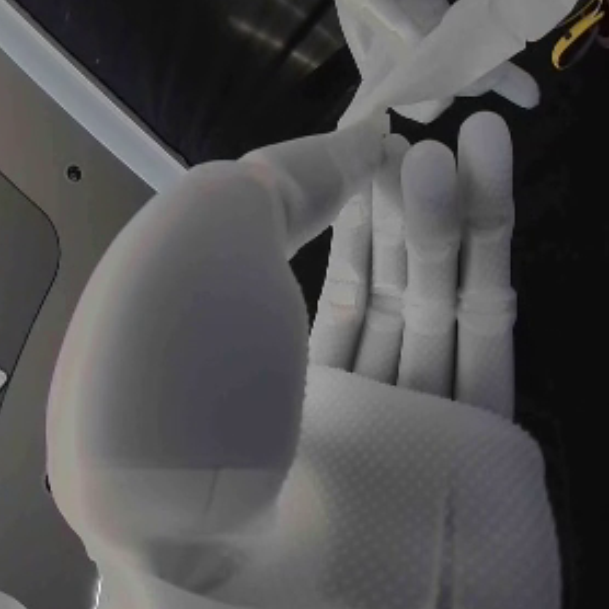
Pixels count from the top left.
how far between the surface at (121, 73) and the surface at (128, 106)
16.2 centimeters
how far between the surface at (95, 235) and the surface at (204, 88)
73.6 centimeters
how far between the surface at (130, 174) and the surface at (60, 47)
68.8 centimeters
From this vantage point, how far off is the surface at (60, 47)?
91.3 centimeters
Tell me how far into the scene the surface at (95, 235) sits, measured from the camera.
108.3 centimeters
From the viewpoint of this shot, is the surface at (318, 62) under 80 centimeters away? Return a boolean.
false
